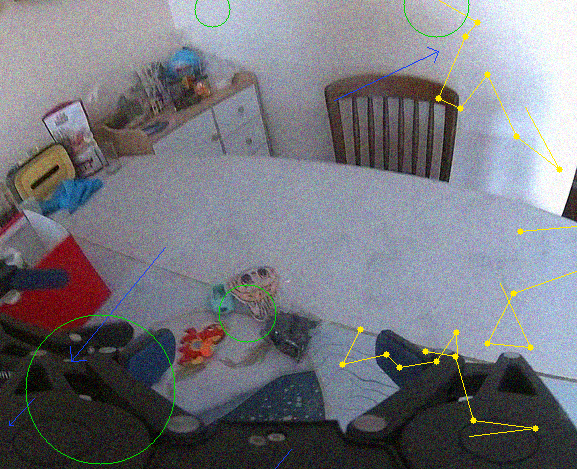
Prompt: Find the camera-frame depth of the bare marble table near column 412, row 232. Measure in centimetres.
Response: Somewhere near 37.8 cm.

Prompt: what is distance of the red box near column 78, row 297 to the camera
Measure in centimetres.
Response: About 33.2 cm from the camera.

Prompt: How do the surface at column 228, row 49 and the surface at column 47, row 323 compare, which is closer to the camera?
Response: That would be the surface at column 47, row 323.

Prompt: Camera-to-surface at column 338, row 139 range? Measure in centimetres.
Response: Around 109.5 cm.

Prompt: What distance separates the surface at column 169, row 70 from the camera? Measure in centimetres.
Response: Roughly 111.2 cm from the viewpoint.

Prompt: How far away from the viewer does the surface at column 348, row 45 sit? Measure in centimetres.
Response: Approximately 95.2 cm.

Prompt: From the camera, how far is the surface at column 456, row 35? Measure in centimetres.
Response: It's roughly 76.1 cm from the lens.

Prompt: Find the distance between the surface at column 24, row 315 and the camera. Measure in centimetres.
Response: About 26.2 cm from the camera.

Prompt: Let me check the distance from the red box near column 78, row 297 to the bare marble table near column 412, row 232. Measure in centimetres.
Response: About 43.1 cm.

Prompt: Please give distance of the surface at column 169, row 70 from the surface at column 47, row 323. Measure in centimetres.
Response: They're about 115.2 cm apart.

